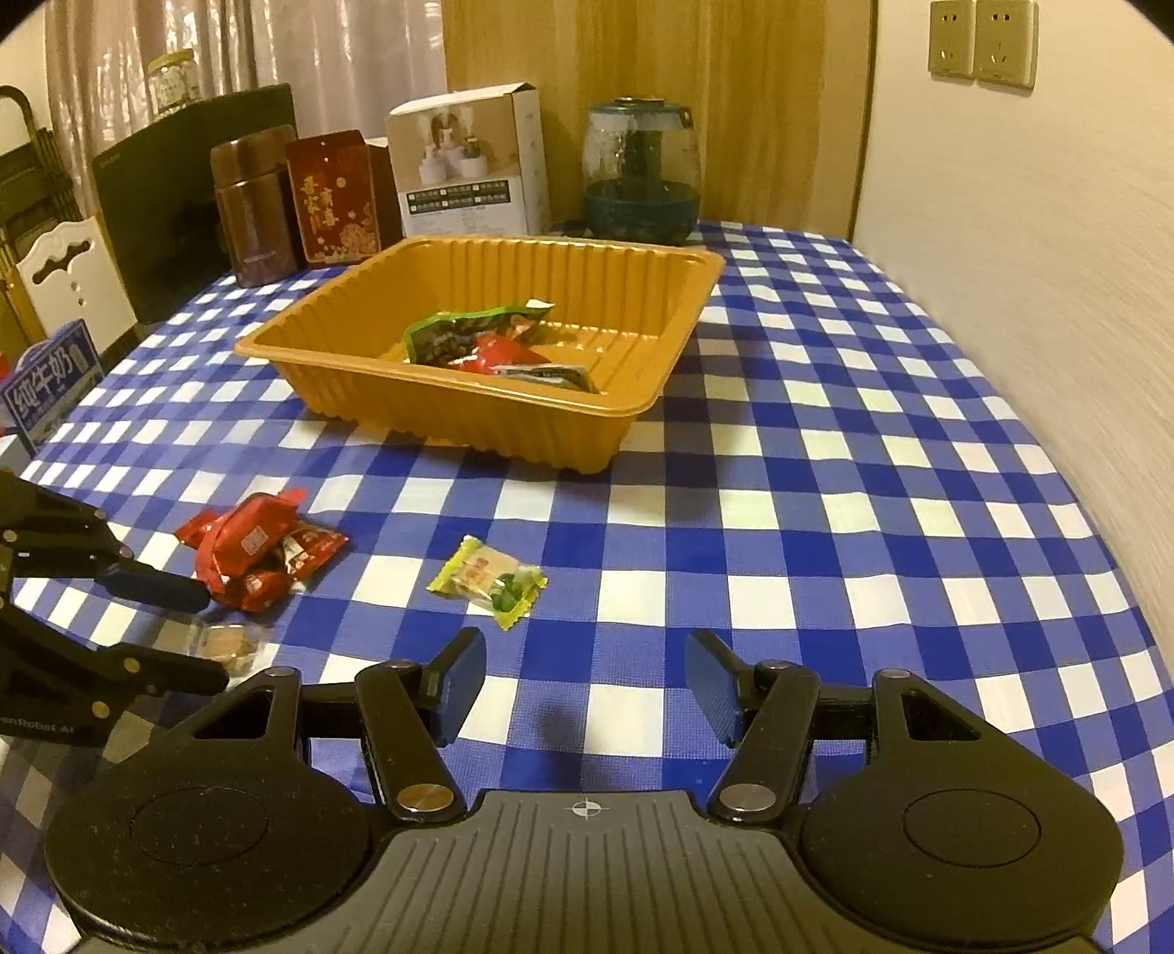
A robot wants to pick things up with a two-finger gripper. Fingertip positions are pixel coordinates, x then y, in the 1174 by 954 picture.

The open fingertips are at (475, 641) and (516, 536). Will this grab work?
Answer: Yes

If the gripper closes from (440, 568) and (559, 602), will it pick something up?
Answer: No

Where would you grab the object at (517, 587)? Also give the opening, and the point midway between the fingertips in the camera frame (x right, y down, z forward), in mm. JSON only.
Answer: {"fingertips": [[452, 616], [511, 546]], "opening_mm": 44, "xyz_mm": [-44, 31, 233]}

